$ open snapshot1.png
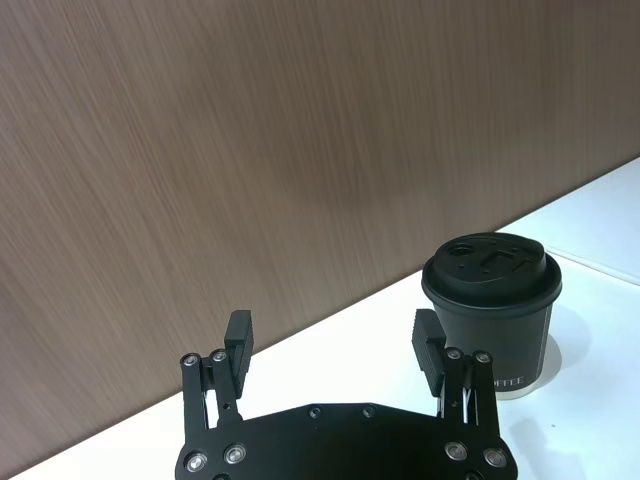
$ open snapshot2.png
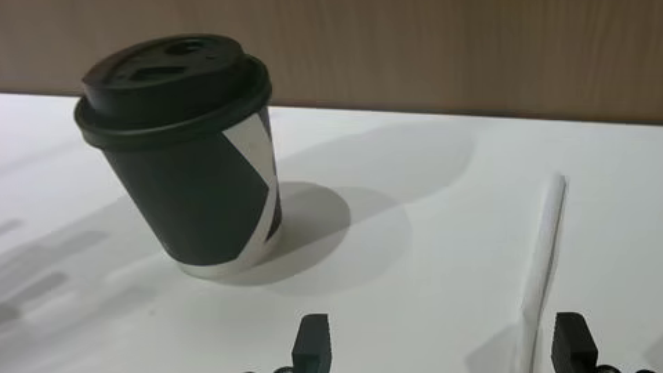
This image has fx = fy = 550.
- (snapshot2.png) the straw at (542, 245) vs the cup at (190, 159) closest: cup
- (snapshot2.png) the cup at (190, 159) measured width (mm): 73
